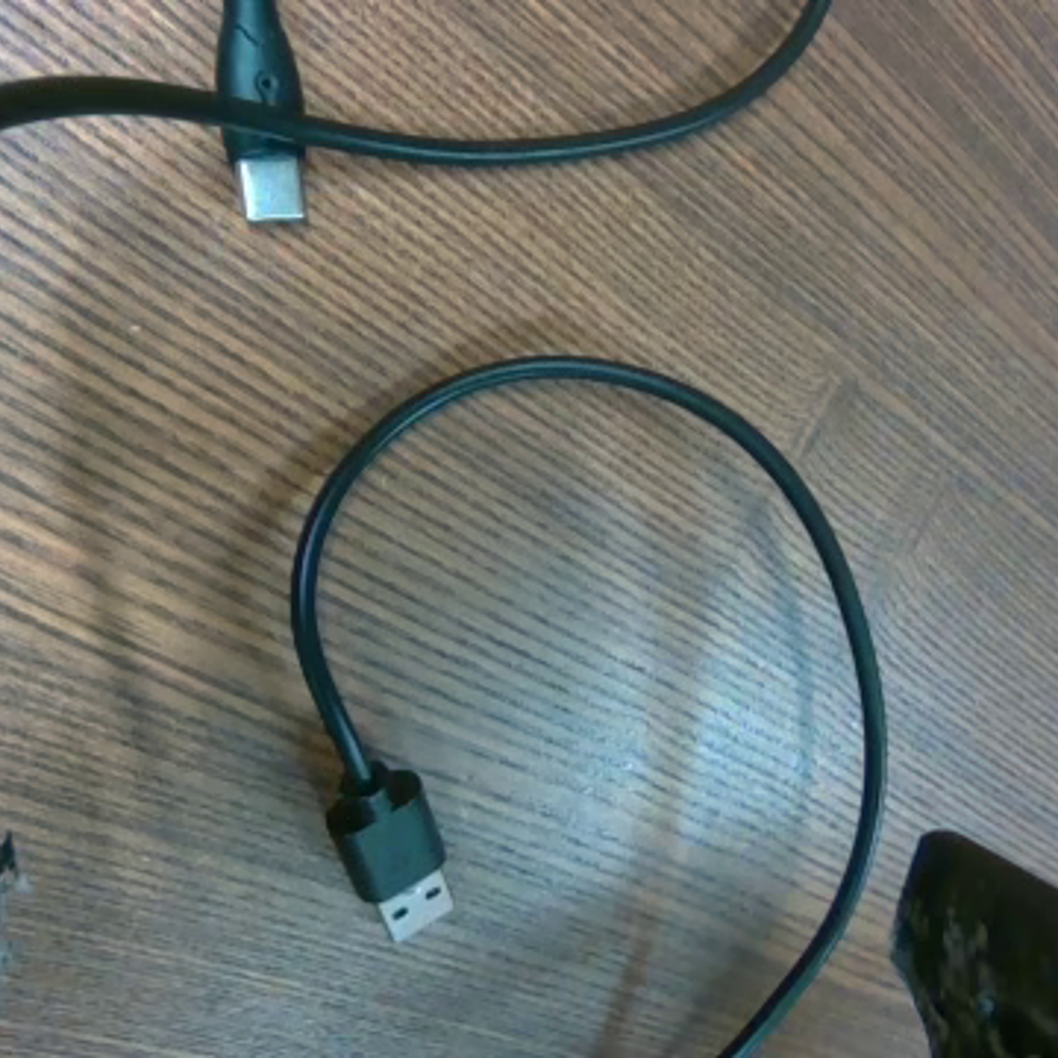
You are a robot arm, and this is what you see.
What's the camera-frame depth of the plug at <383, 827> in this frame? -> 142mm
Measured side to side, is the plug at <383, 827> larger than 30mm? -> No
